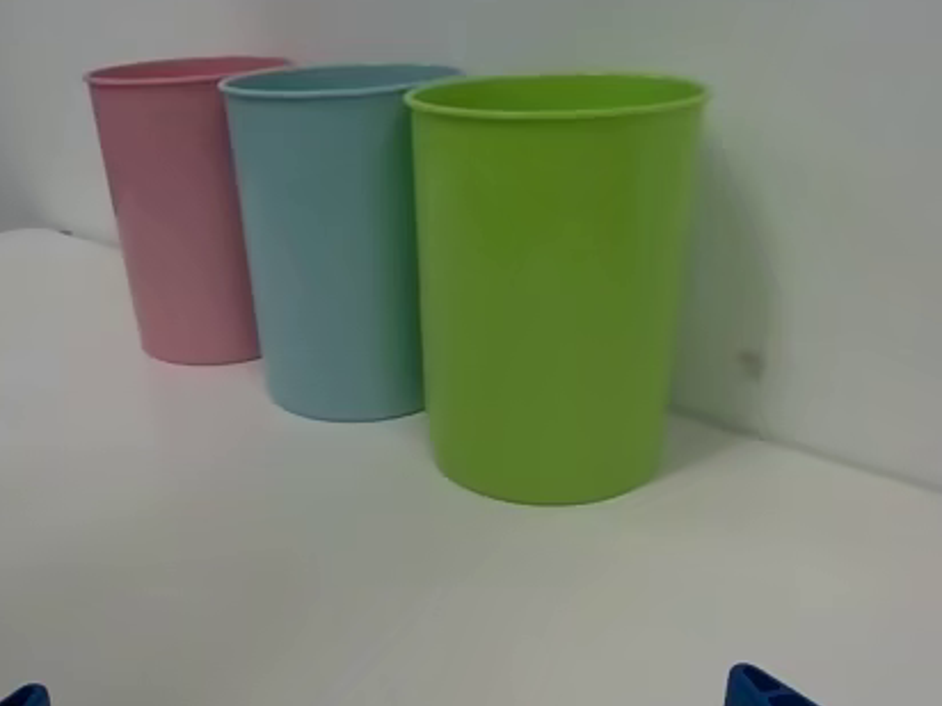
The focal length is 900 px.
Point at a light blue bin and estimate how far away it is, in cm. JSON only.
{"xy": [323, 179], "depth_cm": 55.7}
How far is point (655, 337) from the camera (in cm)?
50.2
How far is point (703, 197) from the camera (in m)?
0.560
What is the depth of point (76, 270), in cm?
99.8
